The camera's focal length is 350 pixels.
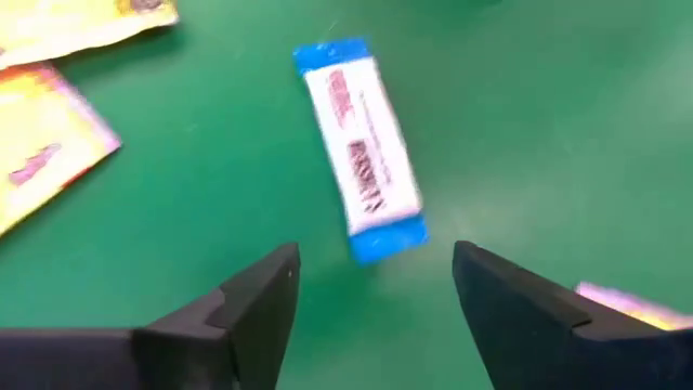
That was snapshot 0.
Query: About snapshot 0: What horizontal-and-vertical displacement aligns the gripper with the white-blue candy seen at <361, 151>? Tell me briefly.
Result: Shift it 1 cm left and 2 cm up.
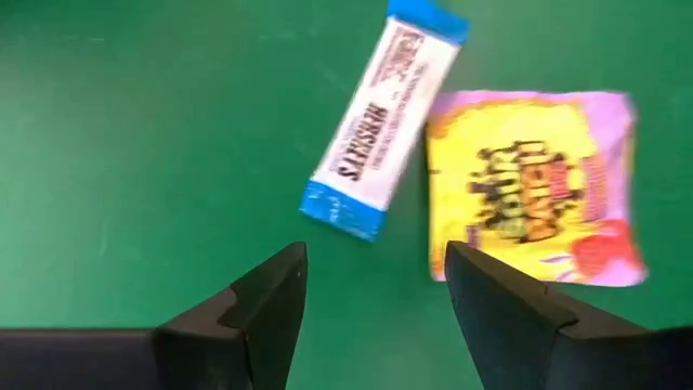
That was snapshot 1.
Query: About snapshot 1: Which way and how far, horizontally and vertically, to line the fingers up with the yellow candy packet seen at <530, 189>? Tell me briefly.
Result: Just 6 cm right and 1 cm up.
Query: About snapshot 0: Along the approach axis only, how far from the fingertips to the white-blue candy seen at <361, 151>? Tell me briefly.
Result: That'd be 5 cm.
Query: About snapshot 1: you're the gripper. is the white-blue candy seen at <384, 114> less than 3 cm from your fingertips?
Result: no
